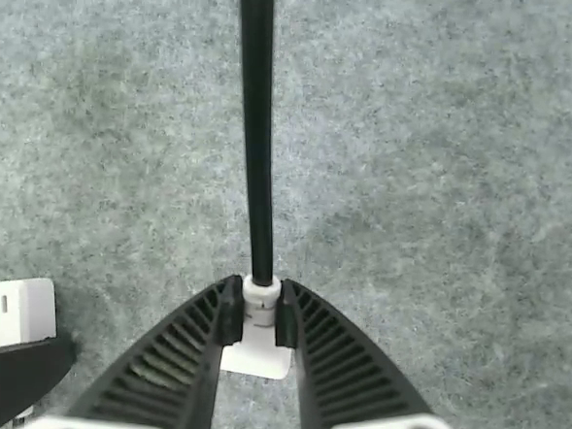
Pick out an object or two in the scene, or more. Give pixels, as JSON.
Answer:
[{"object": "plug", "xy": [256, 359]}, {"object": "rather stiff black cable", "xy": [256, 134]}]

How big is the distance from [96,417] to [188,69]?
16.8 cm

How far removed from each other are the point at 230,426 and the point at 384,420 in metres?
0.14

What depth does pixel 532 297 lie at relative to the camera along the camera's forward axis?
19.0 cm

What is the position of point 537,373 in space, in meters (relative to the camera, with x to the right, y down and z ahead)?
(0.105, 0.066, 0.187)

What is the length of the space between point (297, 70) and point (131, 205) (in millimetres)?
100

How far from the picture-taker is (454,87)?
199 mm

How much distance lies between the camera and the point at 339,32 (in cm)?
20.6

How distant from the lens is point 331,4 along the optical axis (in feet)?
0.68

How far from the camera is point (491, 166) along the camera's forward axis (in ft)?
0.64

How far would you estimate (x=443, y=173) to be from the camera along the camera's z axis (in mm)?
196

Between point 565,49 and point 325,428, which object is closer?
point 325,428

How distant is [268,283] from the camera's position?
125mm

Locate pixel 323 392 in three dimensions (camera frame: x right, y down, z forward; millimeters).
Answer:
(8, 36, 89)

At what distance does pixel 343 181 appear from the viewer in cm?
20.0

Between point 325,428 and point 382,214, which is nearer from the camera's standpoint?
point 325,428

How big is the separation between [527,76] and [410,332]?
0.405 ft
